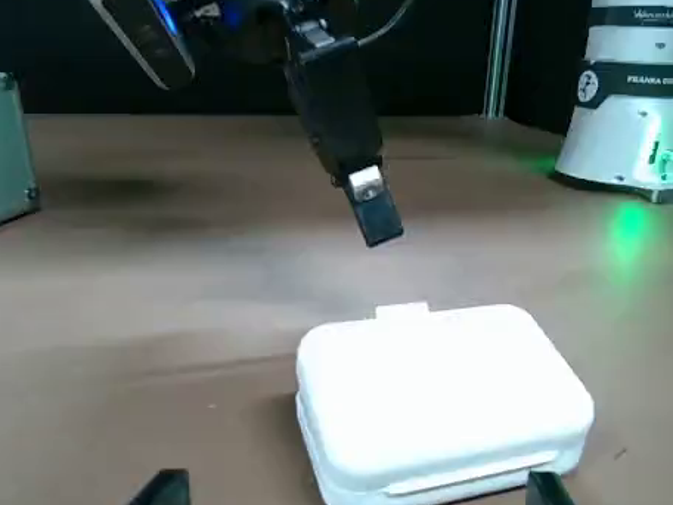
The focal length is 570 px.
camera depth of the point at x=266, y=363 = 30.6 cm
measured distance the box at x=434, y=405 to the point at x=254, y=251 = 28.9 cm
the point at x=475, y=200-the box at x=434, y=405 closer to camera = the box at x=434, y=405
